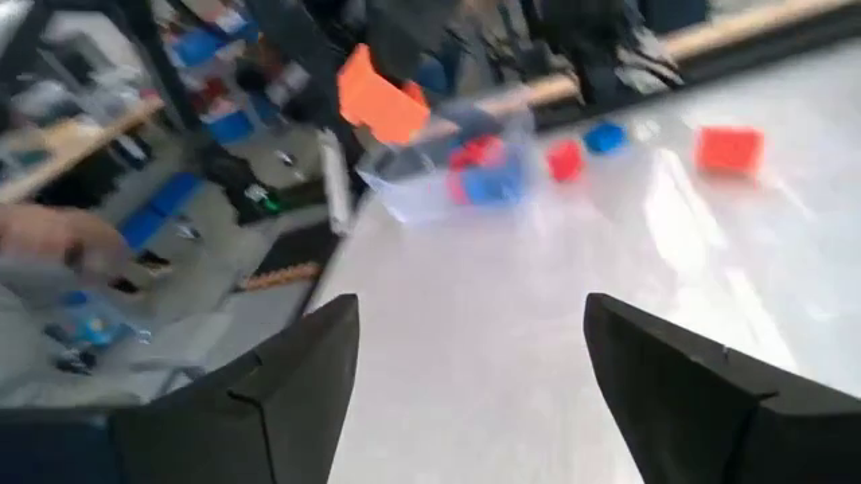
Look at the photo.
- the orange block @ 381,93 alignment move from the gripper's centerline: left 3 cm; up 5 cm
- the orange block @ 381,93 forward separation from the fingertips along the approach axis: 10 cm
